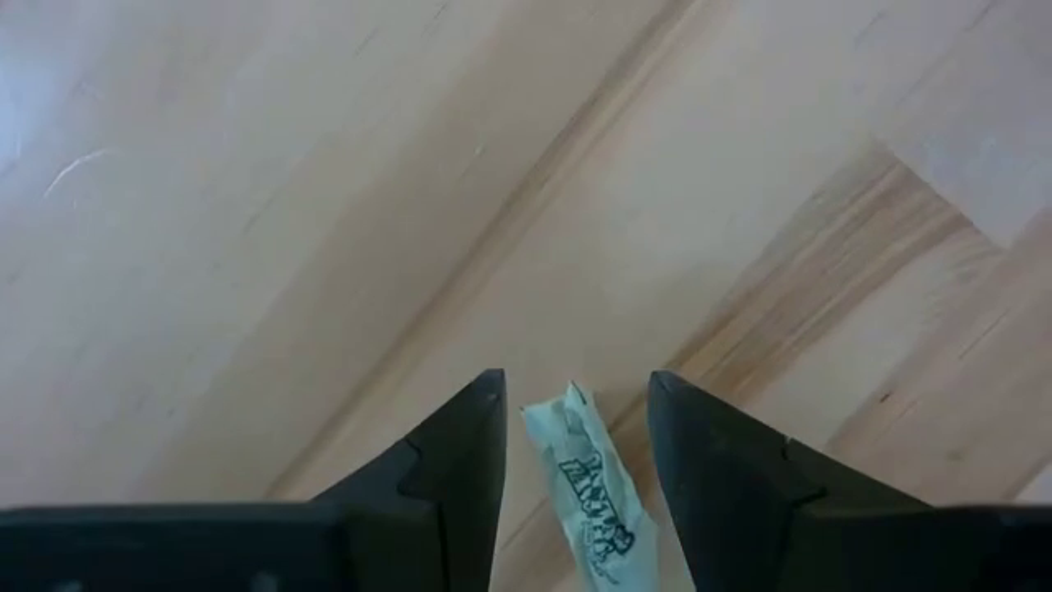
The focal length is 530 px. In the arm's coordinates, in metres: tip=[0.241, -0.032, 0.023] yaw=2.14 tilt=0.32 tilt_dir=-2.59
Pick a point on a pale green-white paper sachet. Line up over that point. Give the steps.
Pale green-white paper sachet: at (587, 484)
Going straight down, the gripper lands at: (571, 374)
Offset right in the image ~ 0.004 m
Offset up in the image ~ -0.026 m
Image right, in the arm's axes = (cos(yaw), sin(yaw)) = (cos(2.14), sin(2.14)) = (-0.539, 0.842)
Image up, in the arm's axes = (-sin(yaw), cos(yaw)) = (-0.842, -0.539)
Move = offset right * image right + offset up * image up = 0.004 * (-0.539, 0.842) + (-0.026) * (-0.842, -0.539) = (0.020, 0.017) m
Target = tip + move = (0.241, -0.032) + (0.020, 0.017) = (0.261, -0.015) m
Length of the move = sqrt(0.020**2 + 0.017**2) = 0.026 m
Lined up to begin with (within 0.02 m)? 0.026 >= 0.02, so no
